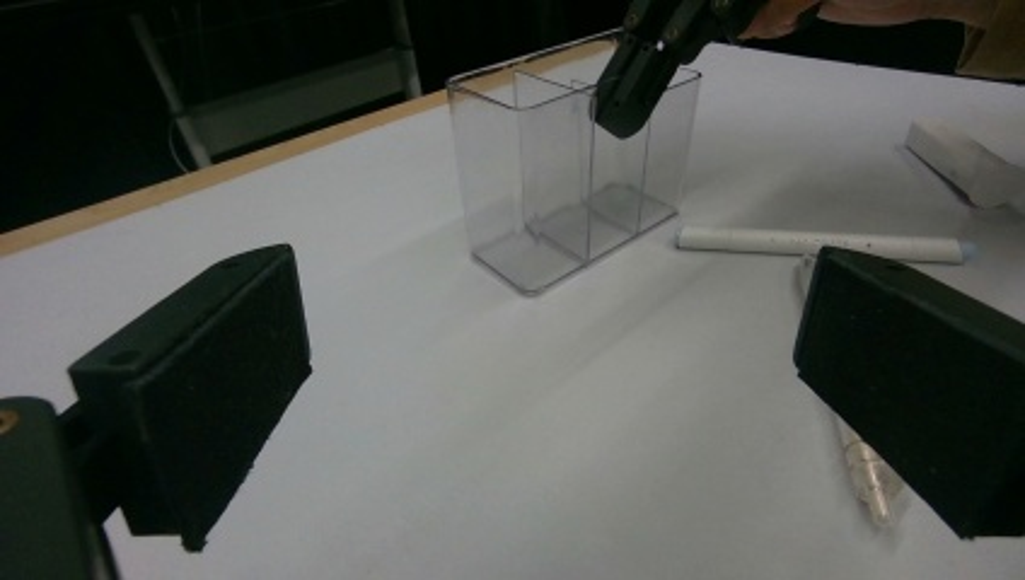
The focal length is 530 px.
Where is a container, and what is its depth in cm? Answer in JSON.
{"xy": [569, 170], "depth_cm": 24.8}
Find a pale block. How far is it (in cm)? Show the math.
Location: (965, 165)
Opposite edges: (955, 189), (981, 146)
Size in the image = sqrt((981 - 955)^2 + (189 - 146)^2) = 50 px
Actual size: about 2.9 cm
Distance = focal length * actual size / size in the image = 530 * 2.9 / 50 = 30.7 cm
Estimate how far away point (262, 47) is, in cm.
181.4
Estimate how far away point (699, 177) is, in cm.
37.0
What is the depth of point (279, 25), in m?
1.810
